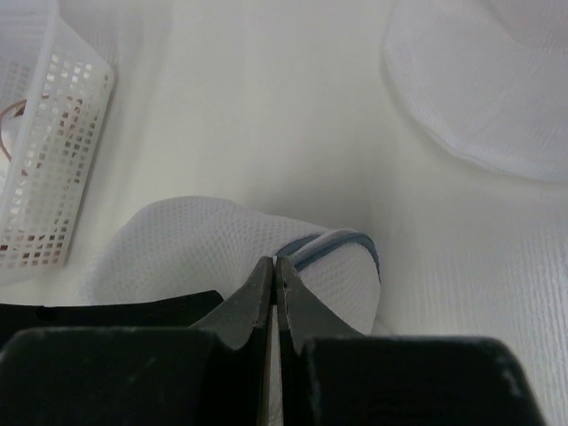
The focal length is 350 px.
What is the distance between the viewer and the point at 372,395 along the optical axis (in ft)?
0.099

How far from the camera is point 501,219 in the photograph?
0.235 meters

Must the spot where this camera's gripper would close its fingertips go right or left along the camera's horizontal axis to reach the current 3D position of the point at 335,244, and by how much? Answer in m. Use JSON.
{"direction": "right", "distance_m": 0.031}

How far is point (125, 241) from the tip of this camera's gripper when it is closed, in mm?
101

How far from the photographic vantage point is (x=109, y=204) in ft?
1.410

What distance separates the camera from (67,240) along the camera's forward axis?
444 millimetres

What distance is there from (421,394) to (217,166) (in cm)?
34.3

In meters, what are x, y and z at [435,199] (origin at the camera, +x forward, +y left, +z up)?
(0.256, -0.112, 0.012)

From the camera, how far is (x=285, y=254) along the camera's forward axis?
0.173m

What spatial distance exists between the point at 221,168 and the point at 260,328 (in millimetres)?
294

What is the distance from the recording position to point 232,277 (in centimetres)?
18.2

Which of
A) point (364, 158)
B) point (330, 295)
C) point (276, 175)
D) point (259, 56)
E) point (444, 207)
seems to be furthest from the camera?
point (259, 56)

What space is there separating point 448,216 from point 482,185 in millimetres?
30

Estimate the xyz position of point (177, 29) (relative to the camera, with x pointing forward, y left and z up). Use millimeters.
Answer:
(413, 128, 223)

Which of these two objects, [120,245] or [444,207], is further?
[444,207]

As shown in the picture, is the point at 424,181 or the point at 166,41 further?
the point at 166,41

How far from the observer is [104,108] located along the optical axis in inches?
17.45

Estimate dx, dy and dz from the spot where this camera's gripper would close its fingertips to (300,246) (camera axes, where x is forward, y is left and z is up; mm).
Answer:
(29, -12, 5)

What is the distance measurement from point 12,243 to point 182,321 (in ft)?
1.037

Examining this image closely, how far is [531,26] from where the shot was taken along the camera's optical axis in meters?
0.201

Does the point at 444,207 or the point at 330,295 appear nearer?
the point at 330,295

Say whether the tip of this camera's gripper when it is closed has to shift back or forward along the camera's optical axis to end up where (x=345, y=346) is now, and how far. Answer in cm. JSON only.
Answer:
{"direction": "back", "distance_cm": 11.6}

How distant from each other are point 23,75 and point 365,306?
611 mm

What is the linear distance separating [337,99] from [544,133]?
157 mm

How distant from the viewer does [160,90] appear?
0.413 meters

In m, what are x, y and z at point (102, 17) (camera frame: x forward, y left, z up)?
(0.490, 0.259, 0.284)

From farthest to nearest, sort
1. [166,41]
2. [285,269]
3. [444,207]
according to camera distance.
1. [166,41]
2. [444,207]
3. [285,269]
